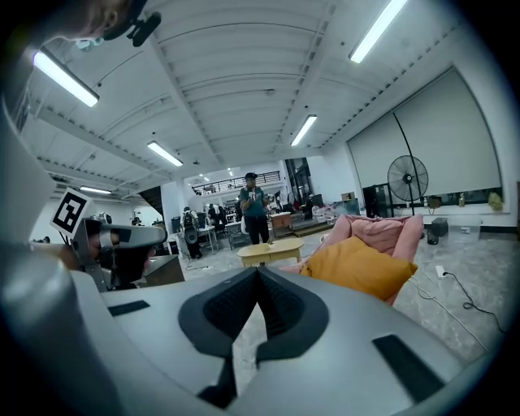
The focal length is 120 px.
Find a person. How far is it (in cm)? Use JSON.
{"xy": [254, 210], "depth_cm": 221.9}
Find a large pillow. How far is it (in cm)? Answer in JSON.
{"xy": [359, 266], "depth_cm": 39.5}
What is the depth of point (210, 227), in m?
3.762
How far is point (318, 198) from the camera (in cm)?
446.2
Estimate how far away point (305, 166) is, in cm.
521.1
